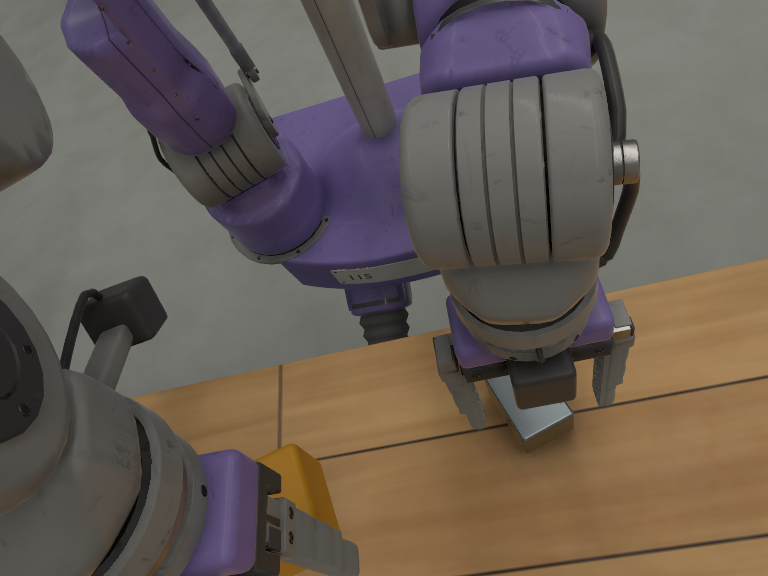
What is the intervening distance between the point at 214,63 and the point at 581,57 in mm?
2660

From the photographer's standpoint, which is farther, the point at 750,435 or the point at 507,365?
the point at 750,435

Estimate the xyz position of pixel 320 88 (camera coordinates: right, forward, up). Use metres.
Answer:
(-0.253, 2.210, 0.794)

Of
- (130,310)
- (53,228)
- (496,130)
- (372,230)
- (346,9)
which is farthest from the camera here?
(53,228)

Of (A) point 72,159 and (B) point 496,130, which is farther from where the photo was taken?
(A) point 72,159

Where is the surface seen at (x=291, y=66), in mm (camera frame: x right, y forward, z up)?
(-392, 2351, 938)

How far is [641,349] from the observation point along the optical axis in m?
0.520

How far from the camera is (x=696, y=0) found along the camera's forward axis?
1881 millimetres

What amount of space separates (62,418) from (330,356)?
0.479 m

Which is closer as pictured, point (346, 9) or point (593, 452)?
point (593, 452)

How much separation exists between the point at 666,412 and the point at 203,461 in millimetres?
425

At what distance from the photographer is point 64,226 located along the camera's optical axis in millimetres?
2196

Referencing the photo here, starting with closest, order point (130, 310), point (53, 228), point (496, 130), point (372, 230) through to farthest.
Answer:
point (496, 130) → point (130, 310) → point (372, 230) → point (53, 228)

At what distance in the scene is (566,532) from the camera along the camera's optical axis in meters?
0.458

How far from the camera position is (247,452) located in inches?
22.72

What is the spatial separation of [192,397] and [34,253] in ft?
6.302

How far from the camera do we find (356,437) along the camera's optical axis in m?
0.553

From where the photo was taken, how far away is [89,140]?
2.487 meters

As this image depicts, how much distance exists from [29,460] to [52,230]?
244.2cm

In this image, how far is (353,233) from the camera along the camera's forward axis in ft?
2.549

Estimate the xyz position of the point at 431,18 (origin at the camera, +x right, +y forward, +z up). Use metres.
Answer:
(0.019, 0.223, 0.108)

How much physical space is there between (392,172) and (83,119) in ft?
7.939

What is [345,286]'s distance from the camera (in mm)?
847
